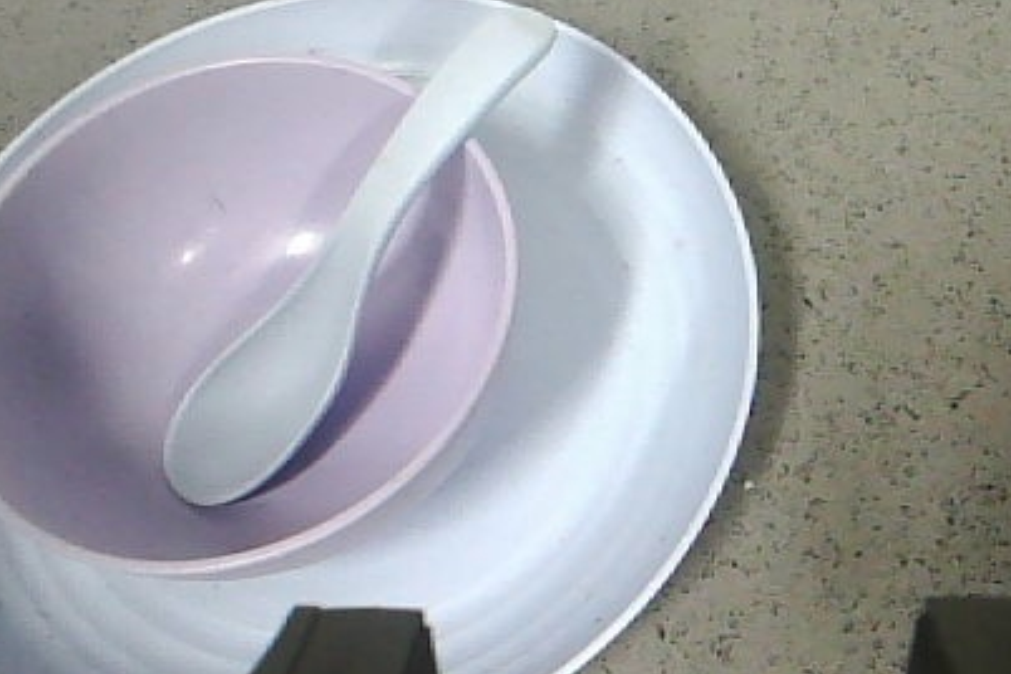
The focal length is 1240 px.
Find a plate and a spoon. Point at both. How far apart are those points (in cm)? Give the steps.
Plate: at (599, 438), depth ≈ 32.5 cm
Spoon: at (257, 401), depth ≈ 32.2 cm
Difference in the image plane ≈ 8.8 cm
Depth difference = 32.5 - 32.2 = 0.3 cm
Total distance = √(difference in the image plane² + depth difference²) = √(8.8² + 0.3²) = 8.8 cm
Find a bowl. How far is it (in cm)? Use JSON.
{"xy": [152, 230], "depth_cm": 33.6}
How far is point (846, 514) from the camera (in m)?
0.32
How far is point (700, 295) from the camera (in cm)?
33.4
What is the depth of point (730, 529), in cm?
31.9
